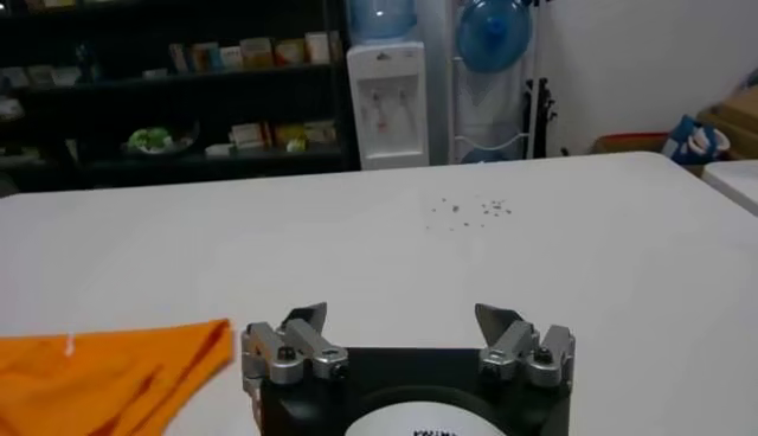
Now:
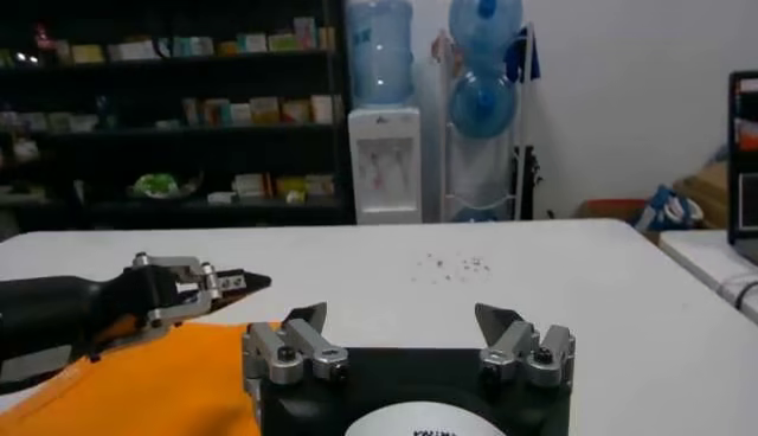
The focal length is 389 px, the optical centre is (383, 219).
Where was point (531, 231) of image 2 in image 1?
[555, 169]
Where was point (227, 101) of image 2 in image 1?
[217, 44]
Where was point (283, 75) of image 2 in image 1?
[273, 11]
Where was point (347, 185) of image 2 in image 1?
[349, 130]
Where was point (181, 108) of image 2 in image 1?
[169, 55]
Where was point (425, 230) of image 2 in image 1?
[435, 173]
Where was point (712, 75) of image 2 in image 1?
out of view
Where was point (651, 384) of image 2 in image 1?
[709, 339]
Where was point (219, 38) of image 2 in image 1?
out of view
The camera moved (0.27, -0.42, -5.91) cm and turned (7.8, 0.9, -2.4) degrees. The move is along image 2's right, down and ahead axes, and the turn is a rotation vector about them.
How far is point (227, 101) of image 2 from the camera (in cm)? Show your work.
Same point in image 1: (217, 44)
Lens distortion: small
Without the rotation = (217, 44) rotated by (-7.8, -0.9, 2.4) degrees = (224, 97)
Parallax in y = 97 - 101 = -4 px, too small to triangulate
Estimated depth ≈ 195.2 cm
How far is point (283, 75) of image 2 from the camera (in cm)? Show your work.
Same point in image 1: (273, 11)
Lens distortion: small
Without the rotation = (273, 11) rotated by (-7.8, -0.9, 2.4) degrees = (280, 70)
Parallax in y = 70 - 75 = -5 px, too small to triangulate
Estimated depth ≈ 193.9 cm
